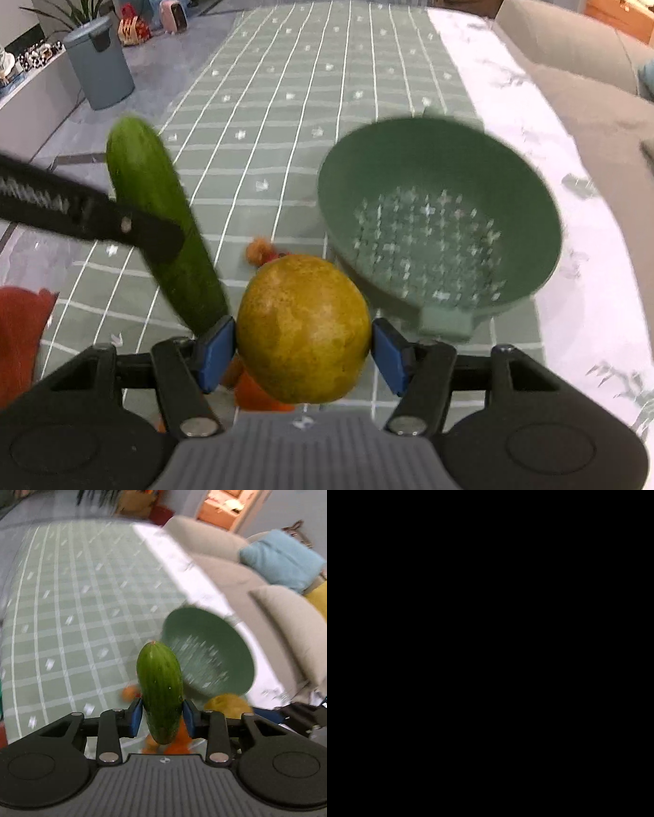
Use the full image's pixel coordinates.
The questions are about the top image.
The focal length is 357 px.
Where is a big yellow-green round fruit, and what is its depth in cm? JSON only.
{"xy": [304, 328], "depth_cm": 11.8}
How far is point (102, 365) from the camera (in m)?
0.07
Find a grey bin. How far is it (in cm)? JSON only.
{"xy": [96, 62], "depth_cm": 119.8}
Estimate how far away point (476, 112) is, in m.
0.44
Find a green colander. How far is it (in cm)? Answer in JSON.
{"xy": [443, 215], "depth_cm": 33.2}
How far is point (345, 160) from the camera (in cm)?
29.6
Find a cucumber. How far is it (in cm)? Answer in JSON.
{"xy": [152, 191], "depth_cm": 14.9}
